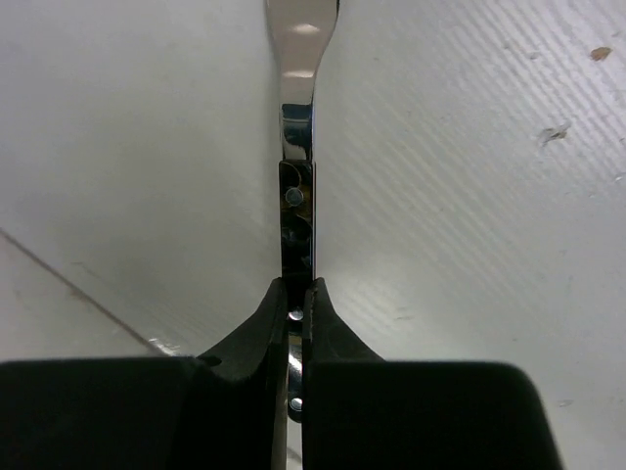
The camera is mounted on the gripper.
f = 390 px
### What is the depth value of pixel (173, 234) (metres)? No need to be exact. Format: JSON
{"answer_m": 0.16}

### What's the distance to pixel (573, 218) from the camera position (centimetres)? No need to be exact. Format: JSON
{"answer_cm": 14}

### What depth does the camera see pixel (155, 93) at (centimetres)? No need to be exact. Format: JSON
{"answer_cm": 14}

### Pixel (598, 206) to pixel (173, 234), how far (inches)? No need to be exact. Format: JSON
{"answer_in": 6}

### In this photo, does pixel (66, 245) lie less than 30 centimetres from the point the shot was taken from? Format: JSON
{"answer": true}

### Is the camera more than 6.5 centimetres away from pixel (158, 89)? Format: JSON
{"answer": true}

